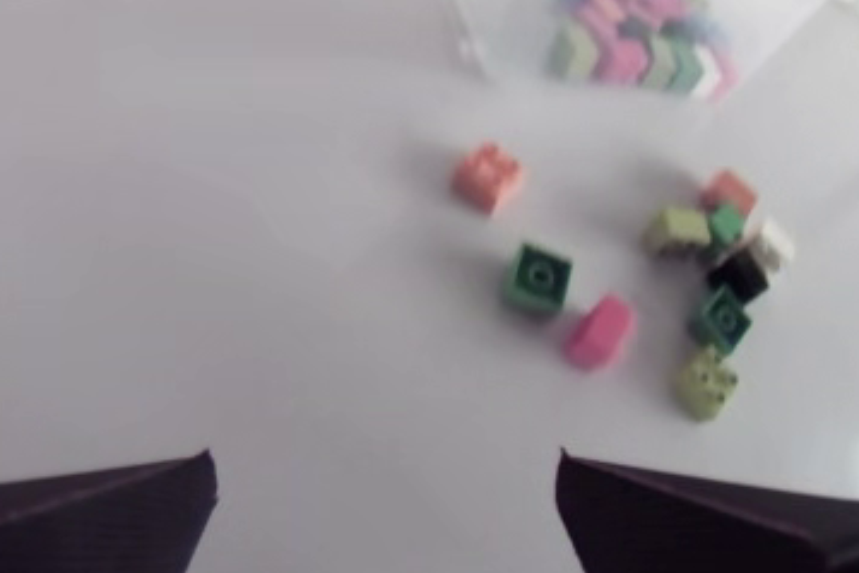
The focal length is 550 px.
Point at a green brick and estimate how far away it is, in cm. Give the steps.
Position in the image: (537, 280)
Opposite edges: (508, 270), (567, 290)
Size in pixels = √((567 - 508)² + (290 - 270)²) = 62 px
Actual size ≈ 3.5 cm
Depth = focal length · actual size / size in pixels = 550 · 3.5 / 62 = 31.0 cm
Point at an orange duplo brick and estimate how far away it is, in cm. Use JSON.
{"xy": [489, 174], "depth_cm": 30.7}
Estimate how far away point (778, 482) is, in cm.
27.3
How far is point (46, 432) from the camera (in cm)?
26.0
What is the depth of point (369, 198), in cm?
32.0
